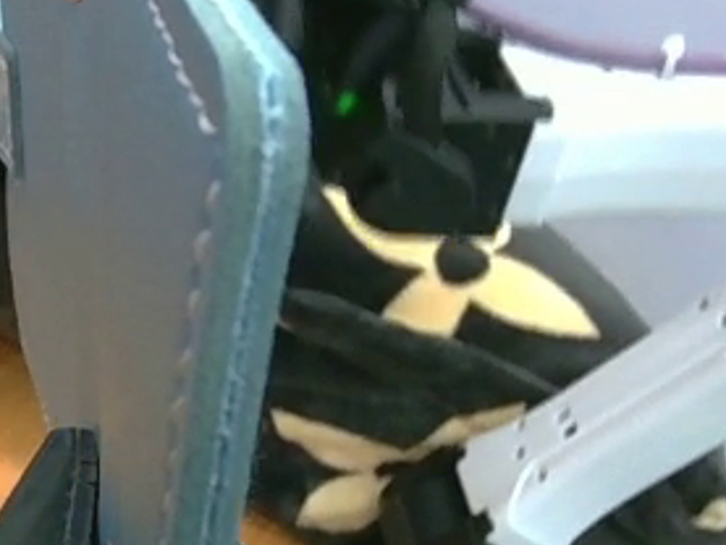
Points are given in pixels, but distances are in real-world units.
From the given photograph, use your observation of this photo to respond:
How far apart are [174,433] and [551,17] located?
2.579 feet

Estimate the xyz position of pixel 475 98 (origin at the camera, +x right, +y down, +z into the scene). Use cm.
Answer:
(3.7, -6.1, 41.8)

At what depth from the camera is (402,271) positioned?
63.9 centimetres

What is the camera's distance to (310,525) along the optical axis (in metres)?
0.70

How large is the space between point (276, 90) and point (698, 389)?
1.700 feet

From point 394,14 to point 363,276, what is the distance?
0.27m

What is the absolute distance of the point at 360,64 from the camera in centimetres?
38.5

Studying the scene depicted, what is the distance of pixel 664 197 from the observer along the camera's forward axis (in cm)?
45.7

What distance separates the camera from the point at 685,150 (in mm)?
447

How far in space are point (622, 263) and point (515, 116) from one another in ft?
1.68

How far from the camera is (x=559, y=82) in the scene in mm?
436

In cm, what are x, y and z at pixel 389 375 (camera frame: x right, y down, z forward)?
(1.2, 5.7, 63.6)

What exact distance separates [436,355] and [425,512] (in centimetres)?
8.6

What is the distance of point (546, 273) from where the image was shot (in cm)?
70.3

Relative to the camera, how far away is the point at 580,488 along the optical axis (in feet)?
1.94

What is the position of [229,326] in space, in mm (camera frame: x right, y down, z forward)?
(-8, 3, 69)

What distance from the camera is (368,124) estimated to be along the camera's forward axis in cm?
39.5
